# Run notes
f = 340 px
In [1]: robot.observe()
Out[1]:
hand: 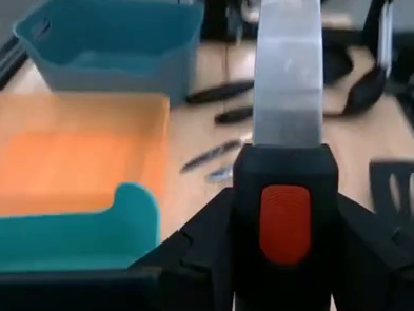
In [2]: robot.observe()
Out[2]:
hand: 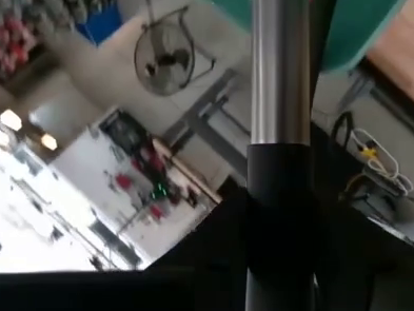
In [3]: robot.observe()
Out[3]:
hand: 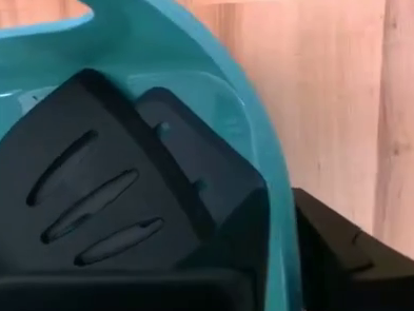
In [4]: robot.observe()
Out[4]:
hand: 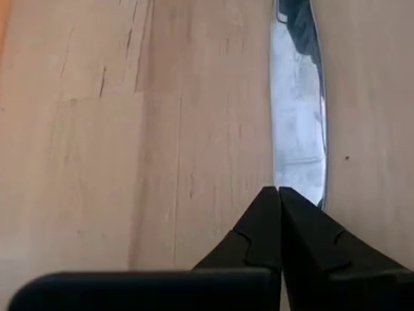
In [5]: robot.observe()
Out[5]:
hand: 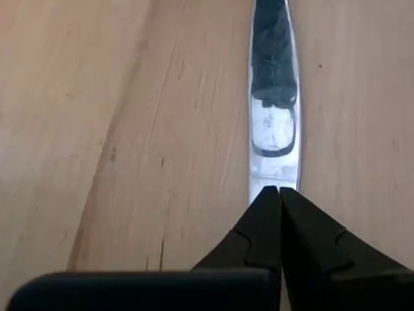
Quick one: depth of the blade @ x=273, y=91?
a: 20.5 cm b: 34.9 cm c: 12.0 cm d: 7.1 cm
c
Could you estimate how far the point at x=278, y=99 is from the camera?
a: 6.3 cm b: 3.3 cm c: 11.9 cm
c
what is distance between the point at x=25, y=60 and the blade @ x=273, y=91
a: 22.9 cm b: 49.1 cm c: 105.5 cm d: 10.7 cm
d
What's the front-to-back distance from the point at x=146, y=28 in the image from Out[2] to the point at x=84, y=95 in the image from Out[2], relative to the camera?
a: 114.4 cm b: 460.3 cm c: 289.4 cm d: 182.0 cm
d
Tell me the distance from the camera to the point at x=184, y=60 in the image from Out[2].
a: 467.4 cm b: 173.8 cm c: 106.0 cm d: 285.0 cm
d
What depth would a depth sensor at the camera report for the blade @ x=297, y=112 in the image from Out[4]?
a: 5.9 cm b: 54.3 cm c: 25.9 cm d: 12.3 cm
d
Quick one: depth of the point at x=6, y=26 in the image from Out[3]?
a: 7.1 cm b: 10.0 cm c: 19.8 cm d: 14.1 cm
c
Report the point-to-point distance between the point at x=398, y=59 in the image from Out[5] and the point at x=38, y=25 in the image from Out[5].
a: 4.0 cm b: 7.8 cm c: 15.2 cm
c
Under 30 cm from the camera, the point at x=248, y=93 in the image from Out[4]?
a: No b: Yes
b
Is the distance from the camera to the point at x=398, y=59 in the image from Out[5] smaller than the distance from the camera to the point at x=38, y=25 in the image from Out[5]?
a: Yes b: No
a
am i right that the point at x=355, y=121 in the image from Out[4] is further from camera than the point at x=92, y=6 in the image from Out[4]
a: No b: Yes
a
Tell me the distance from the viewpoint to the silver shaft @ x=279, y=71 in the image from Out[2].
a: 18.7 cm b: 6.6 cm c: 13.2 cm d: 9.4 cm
d
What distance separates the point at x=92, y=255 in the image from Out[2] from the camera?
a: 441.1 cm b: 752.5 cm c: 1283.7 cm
a
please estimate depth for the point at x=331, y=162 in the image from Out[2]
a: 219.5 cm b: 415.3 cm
a
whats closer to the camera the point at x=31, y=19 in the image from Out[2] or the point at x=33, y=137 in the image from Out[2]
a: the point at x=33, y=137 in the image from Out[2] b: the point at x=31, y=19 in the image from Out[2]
b
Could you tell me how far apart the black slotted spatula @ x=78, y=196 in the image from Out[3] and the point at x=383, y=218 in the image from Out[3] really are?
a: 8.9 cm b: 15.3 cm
b
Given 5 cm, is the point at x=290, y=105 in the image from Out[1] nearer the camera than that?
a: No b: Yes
a
